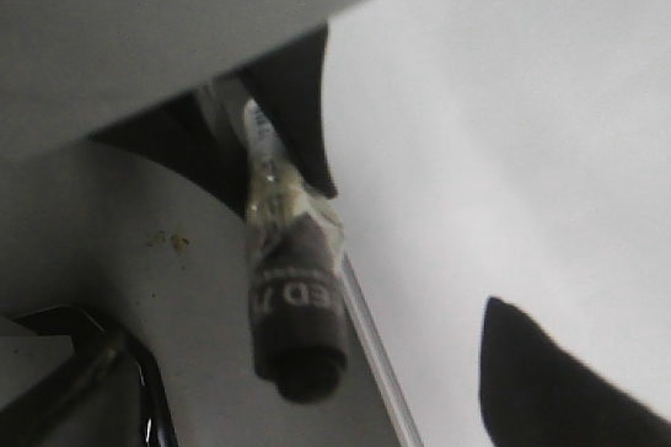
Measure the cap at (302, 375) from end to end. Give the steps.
Physical size ~ 1.3 cm
Edges: (274, 375), (341, 375)
Size in the image = 341 - 274 = 67 px
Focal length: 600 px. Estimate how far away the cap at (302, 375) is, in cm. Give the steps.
Depth = focal length * physical size / size in the image = 600 * 1.3 / 67 = 11.6 cm
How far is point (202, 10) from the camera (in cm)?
6.6
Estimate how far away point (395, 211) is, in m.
0.401
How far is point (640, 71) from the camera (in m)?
0.290
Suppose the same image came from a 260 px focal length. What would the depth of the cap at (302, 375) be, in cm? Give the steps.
Depth = focal length * physical size / size in the image = 260 * 1.3 / 67 = 5.0 cm
